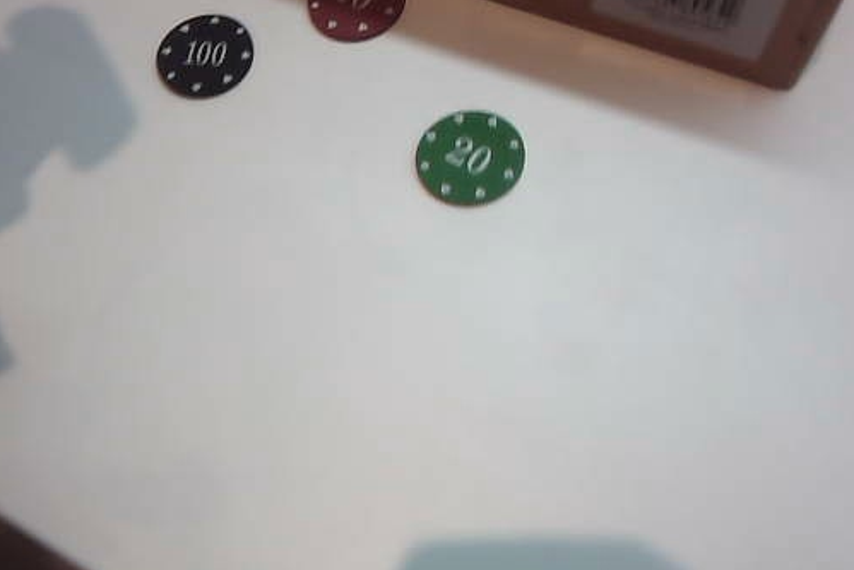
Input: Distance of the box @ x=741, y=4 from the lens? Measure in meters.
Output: 0.247 m
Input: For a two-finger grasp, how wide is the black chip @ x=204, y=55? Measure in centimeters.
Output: 3.8 cm
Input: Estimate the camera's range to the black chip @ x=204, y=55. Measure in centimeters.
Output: 30.3 cm
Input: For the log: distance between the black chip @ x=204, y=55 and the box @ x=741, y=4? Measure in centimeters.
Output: 19.2 cm
